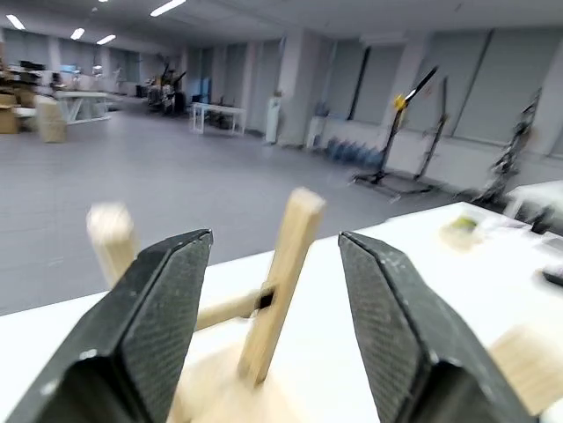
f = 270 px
How do the spot at (181, 355) and the spot at (265, 404) compare, which is closer to the camera? Answer: spot at (181, 355)
Give me the range from the camera to the spot at (183, 261). I need it in centimetres. Number only. Answer: 7.7
How far does the camera sit from the spot at (156, 397)? I need it in centimetres. Number only. Answer: 6.1
